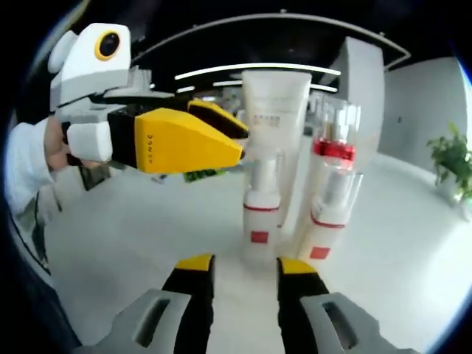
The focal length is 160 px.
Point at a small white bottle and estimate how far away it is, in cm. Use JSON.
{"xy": [261, 217], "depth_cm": 11.7}
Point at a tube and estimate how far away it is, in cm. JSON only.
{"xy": [276, 95], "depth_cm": 11.4}
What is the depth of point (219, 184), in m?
0.321
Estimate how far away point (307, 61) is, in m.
3.262
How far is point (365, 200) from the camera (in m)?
0.263
